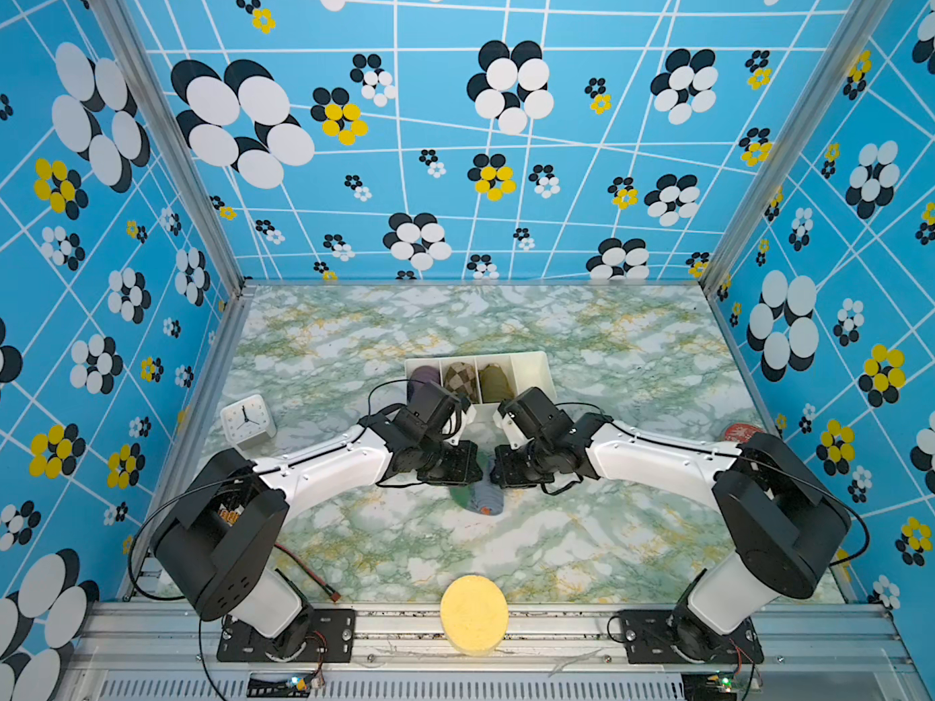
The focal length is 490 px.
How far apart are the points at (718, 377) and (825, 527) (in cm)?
62.8
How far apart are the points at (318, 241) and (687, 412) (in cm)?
89.3
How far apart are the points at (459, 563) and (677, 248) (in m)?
0.871
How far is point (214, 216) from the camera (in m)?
1.105
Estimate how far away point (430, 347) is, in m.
1.101
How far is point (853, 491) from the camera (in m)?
0.836
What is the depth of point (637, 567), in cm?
81.6
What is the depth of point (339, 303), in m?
1.186
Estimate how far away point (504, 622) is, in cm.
73.7
